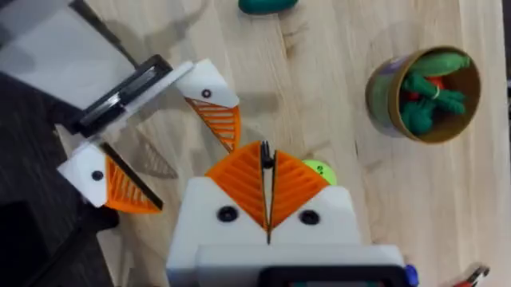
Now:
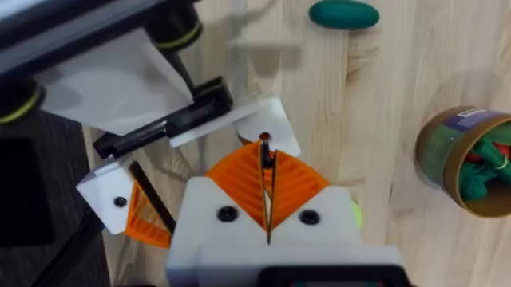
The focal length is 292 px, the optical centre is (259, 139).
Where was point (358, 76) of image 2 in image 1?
[297, 50]
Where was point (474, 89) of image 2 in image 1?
[401, 41]
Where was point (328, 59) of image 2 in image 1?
[266, 41]
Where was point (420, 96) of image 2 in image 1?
[356, 57]
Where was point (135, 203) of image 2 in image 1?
[111, 176]
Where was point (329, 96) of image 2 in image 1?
[276, 73]
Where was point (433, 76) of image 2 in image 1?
[363, 37]
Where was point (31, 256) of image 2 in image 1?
out of view
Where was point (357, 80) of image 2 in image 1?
[296, 54]
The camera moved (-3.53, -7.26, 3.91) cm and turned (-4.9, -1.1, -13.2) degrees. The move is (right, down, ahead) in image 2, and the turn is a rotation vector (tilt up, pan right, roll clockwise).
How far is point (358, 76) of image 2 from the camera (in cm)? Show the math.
Same point in image 1: (297, 50)
Lens distortion: small
Corrected for the turn = (297, 50) rotated by (4.9, 1.1, 13.2) degrees = (327, 34)
Shift in y = 34 - 76 = -42 px
Pixels from centre = 34 - 139 = -105 px
Depth = (focal length · move down - pixels from centre · move ahead) / shift = (292 · (-7.26) - (-105) · 3.91) / (-42) = (-2119.92 - (-410.55)) / (-42) = -1709.37 / (-42) = 40.7 cm
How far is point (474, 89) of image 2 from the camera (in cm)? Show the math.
Same point in image 1: (401, 41)
Lens distortion: small
Corrected for the turn = (401, 41) rotated by (4.9, 1.1, 13.2) degrees = (434, 49)
Shift in x = 434 - 474 = -40 px
Pixels from centre = 434 - 259 = 175 px
Depth = (focal length · move right - pixels from centre · move ahead) / shift = (292 · (-3.53) - 175 · 3.91) / (-40) = (-1030.76 - 684.25) / (-40) = -1715.01 / (-40) = 42.9 cm
